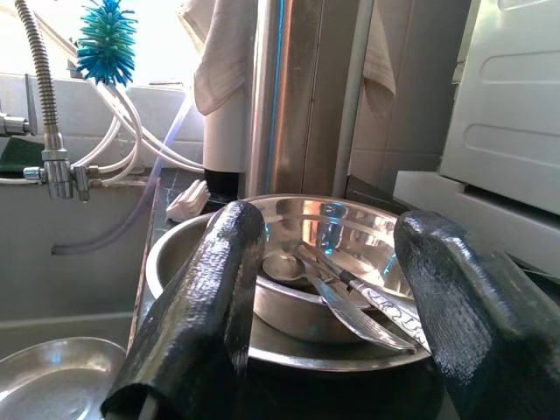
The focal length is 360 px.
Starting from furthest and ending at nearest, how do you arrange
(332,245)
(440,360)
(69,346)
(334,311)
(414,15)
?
(414,15) → (69,346) → (332,245) → (334,311) → (440,360)

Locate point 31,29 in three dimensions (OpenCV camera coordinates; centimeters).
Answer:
(-25.3, -17.7, 35.0)

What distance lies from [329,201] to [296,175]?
0.080m

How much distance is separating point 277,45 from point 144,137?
0.236 m

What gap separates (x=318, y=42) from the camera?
315mm

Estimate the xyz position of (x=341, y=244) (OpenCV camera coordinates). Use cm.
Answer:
(4.7, 3.1, 27.1)

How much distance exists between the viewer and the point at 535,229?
0.382 m

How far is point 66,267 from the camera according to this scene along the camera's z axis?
51.0cm

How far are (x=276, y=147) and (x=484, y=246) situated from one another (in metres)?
0.291

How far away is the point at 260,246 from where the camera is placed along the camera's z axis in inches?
3.53

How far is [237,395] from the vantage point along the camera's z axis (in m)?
0.066

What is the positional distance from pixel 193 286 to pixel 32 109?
1.749 ft

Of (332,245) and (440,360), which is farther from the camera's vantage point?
(332,245)

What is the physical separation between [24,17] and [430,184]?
0.548 meters

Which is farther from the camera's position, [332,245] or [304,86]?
[304,86]

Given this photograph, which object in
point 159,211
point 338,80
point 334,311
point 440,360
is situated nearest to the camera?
point 440,360

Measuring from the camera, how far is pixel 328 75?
32.7 centimetres

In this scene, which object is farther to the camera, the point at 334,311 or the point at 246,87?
the point at 246,87

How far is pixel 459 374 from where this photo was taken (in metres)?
0.066

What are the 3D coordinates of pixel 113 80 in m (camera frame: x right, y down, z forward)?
(-0.187, -0.137, 0.385)

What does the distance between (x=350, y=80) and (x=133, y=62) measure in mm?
235

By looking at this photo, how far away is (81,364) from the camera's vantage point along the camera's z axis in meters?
0.450

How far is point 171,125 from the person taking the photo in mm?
525
